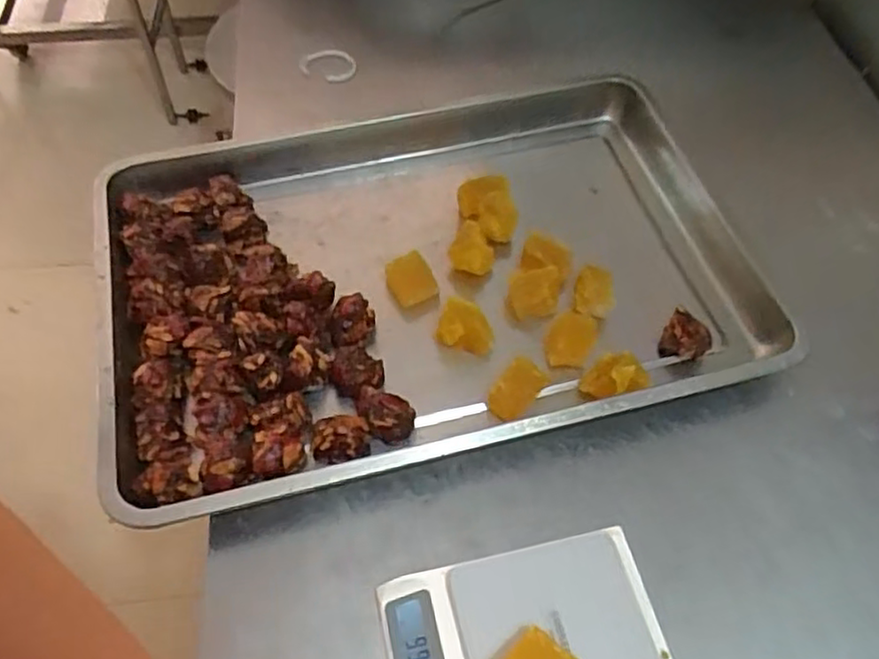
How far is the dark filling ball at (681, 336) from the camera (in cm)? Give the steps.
Edge pixels: (657, 343), (712, 343)
Real size ≈ 5.0 cm
Size in the image = 712 − 657 = 55 px
Focal length ≈ 700 px
Distance = focal length × real size / size in the image = 700 × 5.0 / 55 = 63.6 cm
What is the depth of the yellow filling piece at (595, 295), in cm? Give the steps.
Edge pixels: (593, 265), (593, 317)
Real size ≈ 4.9 cm
Size in the image = 317 − 265 = 52 px
Distance = focal length × real size / size in the image = 700 × 4.9 / 52 = 66.0 cm
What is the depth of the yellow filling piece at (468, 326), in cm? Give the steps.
Edge pixels: (437, 321), (494, 337)
Real size ≈ 5.3 cm
Size in the image = √((494 − 437)² + (337 − 321)²) = 59 px
Distance = focal length × real size / size in the image = 700 × 5.3 / 59 = 62.9 cm
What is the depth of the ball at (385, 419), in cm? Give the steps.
Edge pixels: (357, 413), (415, 413)
Real size ≈ 4.9 cm
Size in the image = 415 − 357 = 58 px
Distance = focal length × real size / size in the image = 700 × 4.9 / 58 = 59.1 cm
